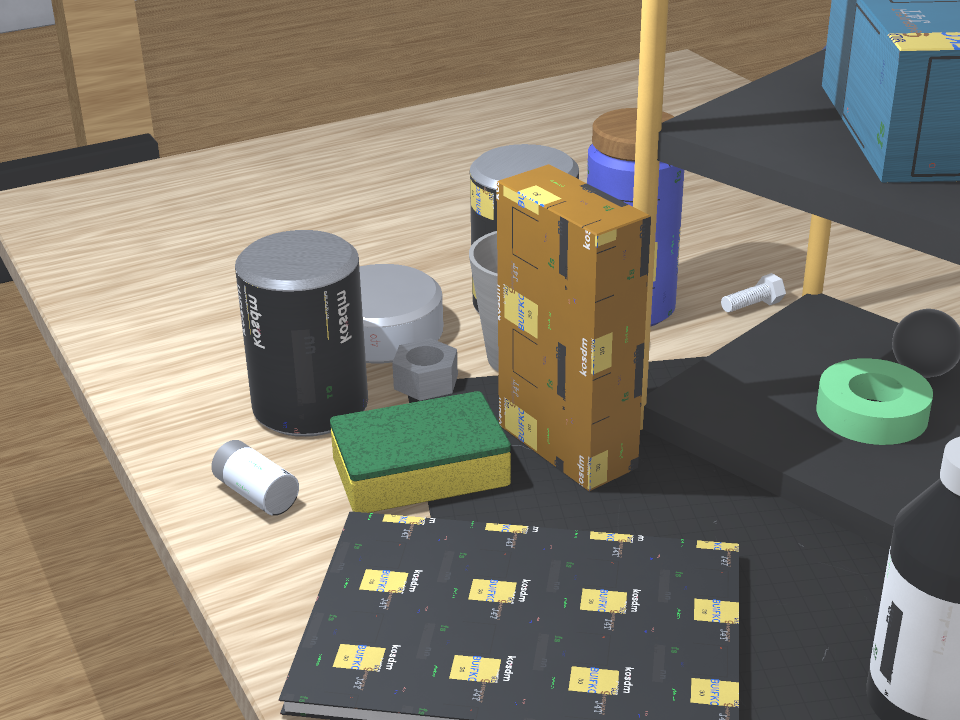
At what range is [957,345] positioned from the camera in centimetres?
87.1

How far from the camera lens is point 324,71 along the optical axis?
3342 mm

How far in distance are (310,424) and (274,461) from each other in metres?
0.03

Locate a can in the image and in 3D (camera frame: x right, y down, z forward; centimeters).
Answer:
(302, 330), at (-10.5, -1.7, 83.8)

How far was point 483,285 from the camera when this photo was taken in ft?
2.96

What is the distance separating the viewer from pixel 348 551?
30.22 inches

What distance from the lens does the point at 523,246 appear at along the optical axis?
79.7 centimetres

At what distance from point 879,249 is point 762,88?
11.79 inches

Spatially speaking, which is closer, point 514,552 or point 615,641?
point 615,641

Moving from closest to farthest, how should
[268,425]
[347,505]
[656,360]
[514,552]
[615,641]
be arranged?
1. [615,641]
2. [514,552]
3. [347,505]
4. [268,425]
5. [656,360]

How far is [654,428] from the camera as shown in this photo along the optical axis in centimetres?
87.2

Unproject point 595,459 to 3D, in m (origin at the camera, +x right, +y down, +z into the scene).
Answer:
(0.066, 0.057, 0.816)

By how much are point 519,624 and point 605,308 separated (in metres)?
0.17

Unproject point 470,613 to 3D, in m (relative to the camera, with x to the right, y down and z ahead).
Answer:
(-0.005, 0.129, 0.724)

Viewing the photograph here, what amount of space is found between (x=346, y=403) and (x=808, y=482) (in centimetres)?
28.1

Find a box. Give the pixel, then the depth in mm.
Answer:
(571, 322), 783 mm

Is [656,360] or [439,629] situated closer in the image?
[439,629]

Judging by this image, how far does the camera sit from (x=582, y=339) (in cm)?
78.0

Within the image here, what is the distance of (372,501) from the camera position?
0.81m
